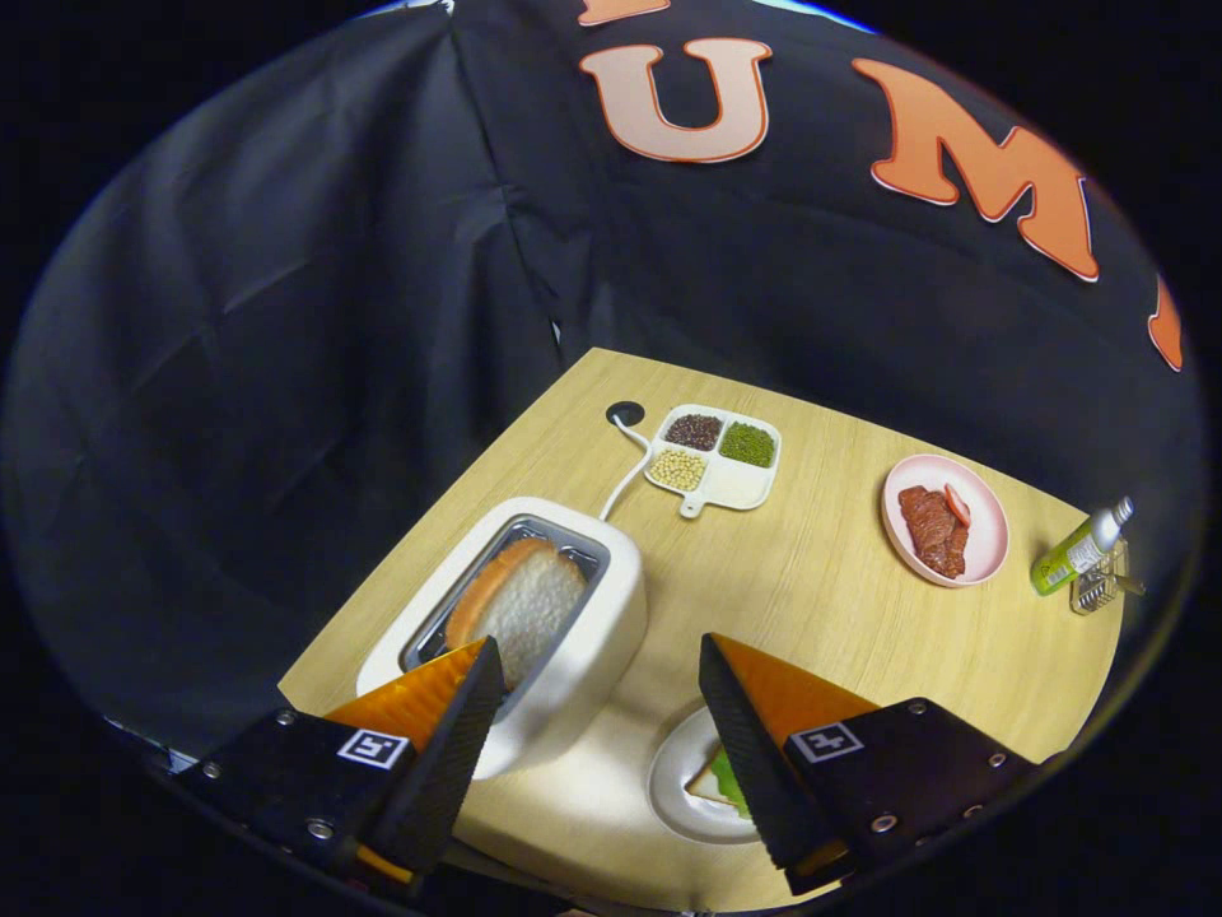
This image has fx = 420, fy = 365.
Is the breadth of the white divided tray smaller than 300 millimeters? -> yes
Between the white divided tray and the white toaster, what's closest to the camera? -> white toaster
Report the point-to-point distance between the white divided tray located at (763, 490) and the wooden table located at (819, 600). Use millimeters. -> 156
